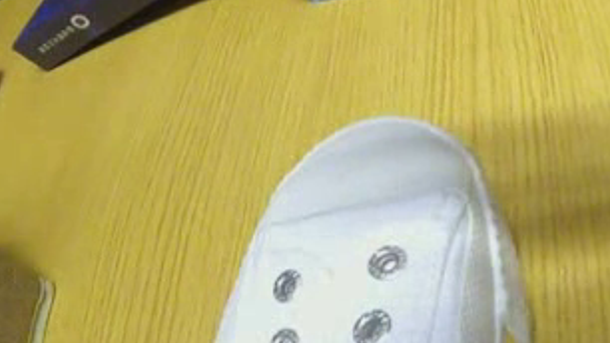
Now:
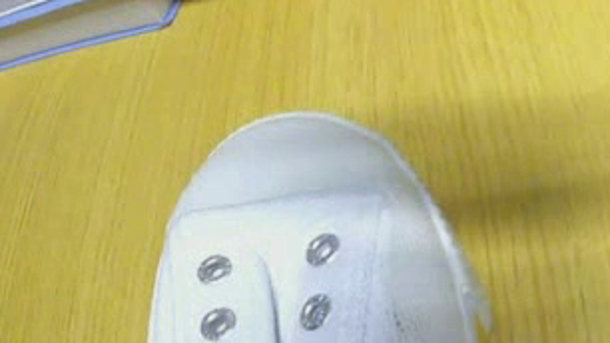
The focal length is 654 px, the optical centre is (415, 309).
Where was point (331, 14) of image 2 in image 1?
out of view
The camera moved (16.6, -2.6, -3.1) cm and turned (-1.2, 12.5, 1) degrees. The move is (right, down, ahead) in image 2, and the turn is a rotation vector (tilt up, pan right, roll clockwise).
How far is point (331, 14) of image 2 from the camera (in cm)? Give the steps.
In image 1: out of view, so can't triangulate
Depth ≈ 26.1 cm
